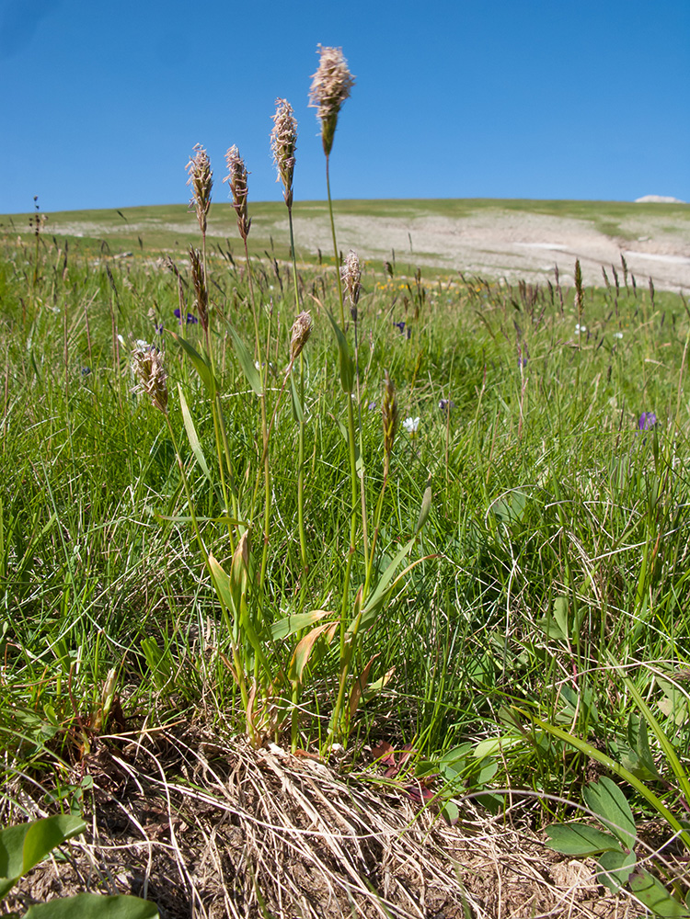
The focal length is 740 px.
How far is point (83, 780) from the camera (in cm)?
21.7
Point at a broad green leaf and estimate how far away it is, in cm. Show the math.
Location: (192, 434)
Opposite edges: (178, 383), (210, 482)
Size in pixels = √((210 - 178)² + (482 - 383)²) = 104 px
Physical size ≈ 3.3 cm
Distance from the camera = focal length · physical size / size in pixels = 740 · 3.3 / 104 = 23.5 cm
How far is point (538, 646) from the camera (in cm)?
26.0
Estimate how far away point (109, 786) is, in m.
0.224
